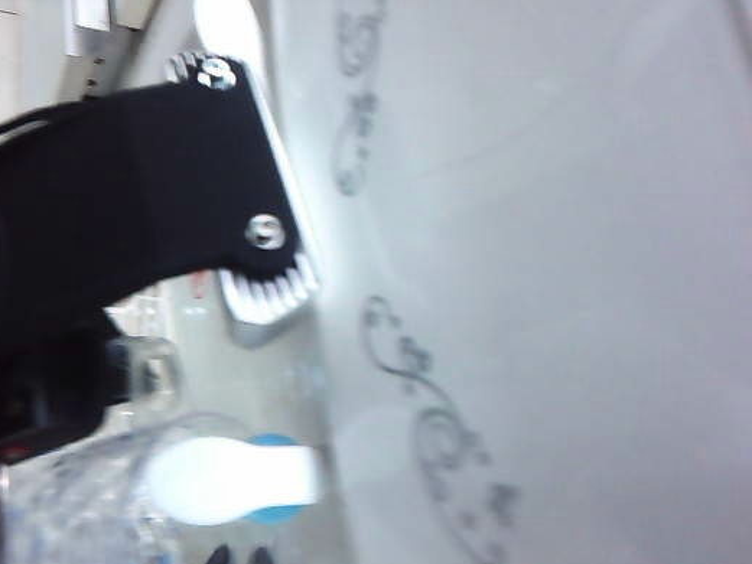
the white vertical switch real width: 0.020 meters
